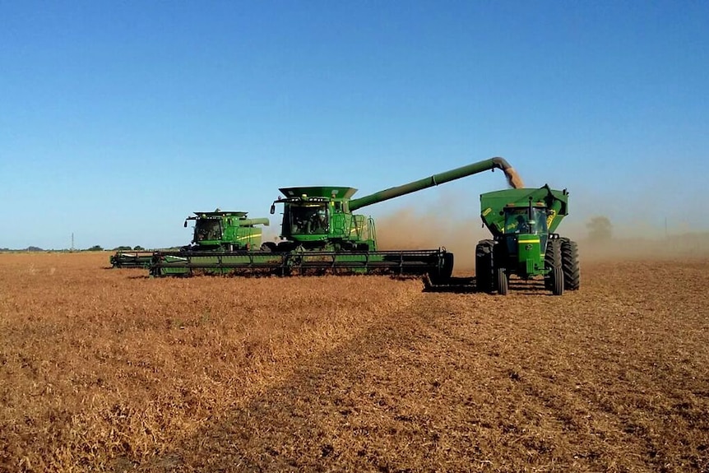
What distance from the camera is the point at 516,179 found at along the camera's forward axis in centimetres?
2261

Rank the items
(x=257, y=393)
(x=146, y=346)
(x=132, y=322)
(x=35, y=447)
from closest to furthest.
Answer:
1. (x=35, y=447)
2. (x=257, y=393)
3. (x=146, y=346)
4. (x=132, y=322)

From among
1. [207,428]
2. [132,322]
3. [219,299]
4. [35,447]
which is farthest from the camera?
[219,299]

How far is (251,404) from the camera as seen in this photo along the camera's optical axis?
606 cm

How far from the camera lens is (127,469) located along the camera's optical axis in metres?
4.46

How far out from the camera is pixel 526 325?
35.0 ft

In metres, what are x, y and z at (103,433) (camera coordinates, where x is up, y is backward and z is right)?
(-1.49, -4.70, -1.89)

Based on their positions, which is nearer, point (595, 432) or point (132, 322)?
point (595, 432)

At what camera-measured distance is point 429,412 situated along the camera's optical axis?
562cm

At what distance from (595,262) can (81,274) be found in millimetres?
26191

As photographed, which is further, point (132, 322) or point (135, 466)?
point (132, 322)

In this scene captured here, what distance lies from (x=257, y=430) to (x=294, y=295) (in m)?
8.52

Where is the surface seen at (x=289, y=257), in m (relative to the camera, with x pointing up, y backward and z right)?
(-0.65, -19.62, -2.03)

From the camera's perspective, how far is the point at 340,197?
75.8 ft

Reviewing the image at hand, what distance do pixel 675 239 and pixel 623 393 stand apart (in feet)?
254

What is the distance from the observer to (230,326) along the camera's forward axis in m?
9.60

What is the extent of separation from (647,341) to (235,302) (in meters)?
7.74

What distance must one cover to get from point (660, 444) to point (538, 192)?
565 inches

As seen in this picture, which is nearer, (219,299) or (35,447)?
(35,447)

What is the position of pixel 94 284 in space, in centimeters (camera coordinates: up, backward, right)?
(-142, -1858, -773)

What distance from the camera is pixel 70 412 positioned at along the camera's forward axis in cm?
506

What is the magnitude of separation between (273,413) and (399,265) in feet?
43.0

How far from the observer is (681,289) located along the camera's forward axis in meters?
16.7
